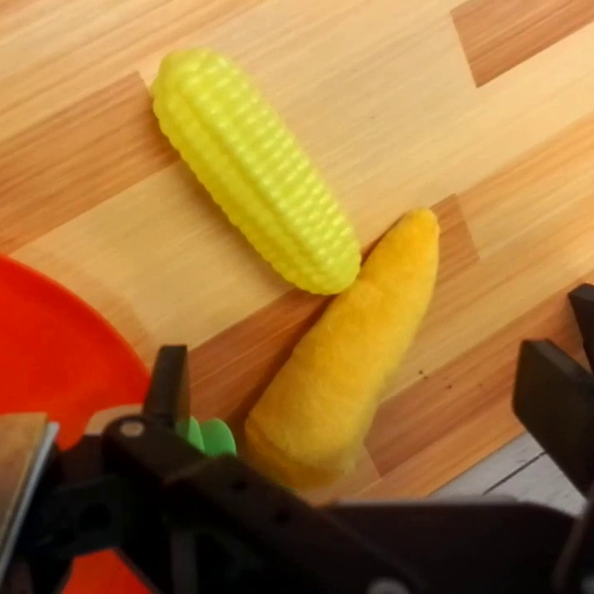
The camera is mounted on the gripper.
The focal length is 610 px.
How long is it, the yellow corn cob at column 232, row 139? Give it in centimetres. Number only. 9.0
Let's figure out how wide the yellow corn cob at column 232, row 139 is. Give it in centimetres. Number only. 3.0
